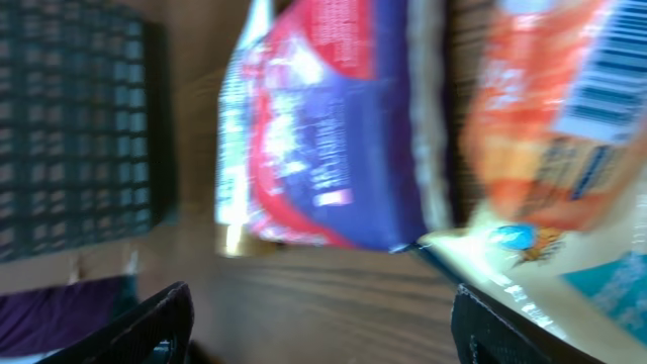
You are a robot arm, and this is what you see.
Someone says the packet located at <331, 131> is nearer to the camera than the barcode located at <601, 116>. Are they right?
A: yes B: no

B

Suppose the robot is aiming for the barcode located at <601, 116> but is positioned above the packet located at <331, 131> by mistake. To fix this, should it move left or right?
A: right B: left

A

Someone ordered these by distance from the lens, farthest first: the packet located at <331, 131>, then the barcode located at <601, 116>. Is that wrong or correct?
A: correct B: wrong

A

To back off from the barcode located at <601, 116>, should the gripper head left or right in the camera's view?
A: right B: left

B

